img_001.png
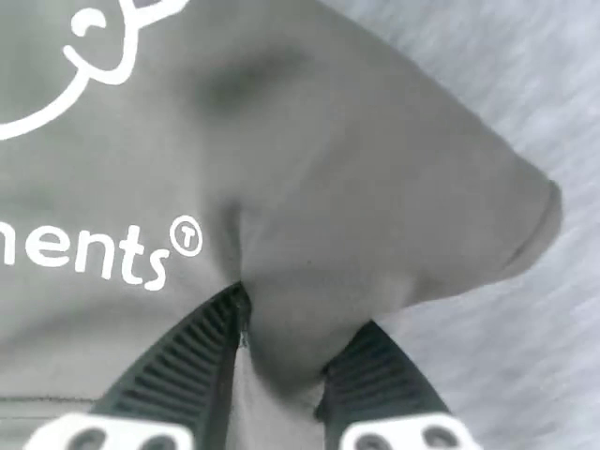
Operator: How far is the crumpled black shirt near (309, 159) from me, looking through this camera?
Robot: 12.1 centimetres.
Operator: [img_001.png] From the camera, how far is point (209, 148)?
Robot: 12.4 centimetres.
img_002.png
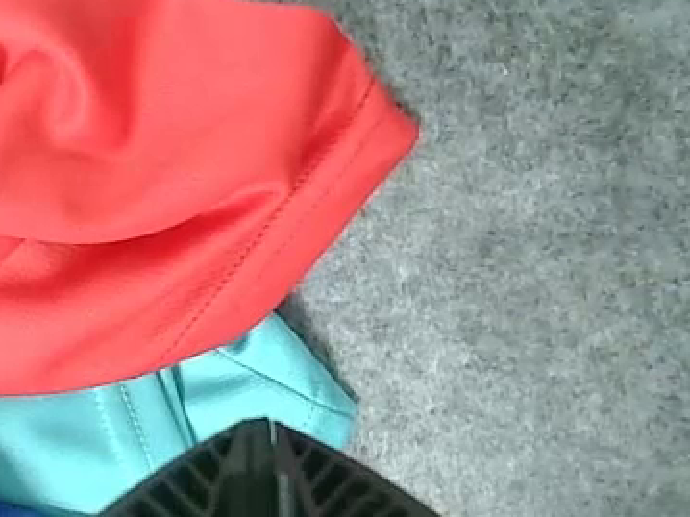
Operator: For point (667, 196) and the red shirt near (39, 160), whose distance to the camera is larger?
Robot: Point (667, 196).
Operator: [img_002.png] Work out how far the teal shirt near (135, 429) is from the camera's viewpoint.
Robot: 21.7 centimetres.
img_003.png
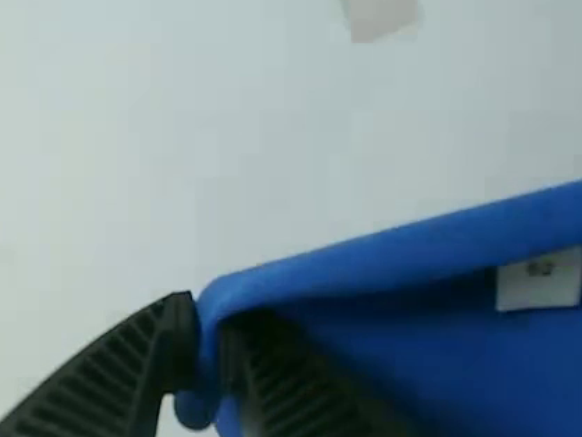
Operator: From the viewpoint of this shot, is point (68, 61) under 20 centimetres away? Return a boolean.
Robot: False
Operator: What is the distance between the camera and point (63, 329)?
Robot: 50.6 centimetres.
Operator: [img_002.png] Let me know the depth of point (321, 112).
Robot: 21.0 centimetres.
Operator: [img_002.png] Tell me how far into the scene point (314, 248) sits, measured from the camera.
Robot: 22.1 centimetres.
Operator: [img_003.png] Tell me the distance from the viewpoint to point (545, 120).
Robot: 56.4 centimetres.
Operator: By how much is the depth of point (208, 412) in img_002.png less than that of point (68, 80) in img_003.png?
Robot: 23.2 centimetres.
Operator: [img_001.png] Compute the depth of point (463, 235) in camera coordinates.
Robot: 12.5 centimetres.
